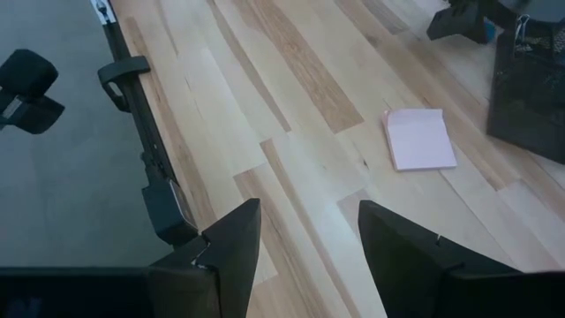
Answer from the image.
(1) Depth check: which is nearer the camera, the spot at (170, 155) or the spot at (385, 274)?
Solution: the spot at (385, 274)
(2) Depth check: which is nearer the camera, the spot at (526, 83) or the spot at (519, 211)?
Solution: the spot at (519, 211)
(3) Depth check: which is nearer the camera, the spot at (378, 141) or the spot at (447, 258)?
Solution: the spot at (447, 258)
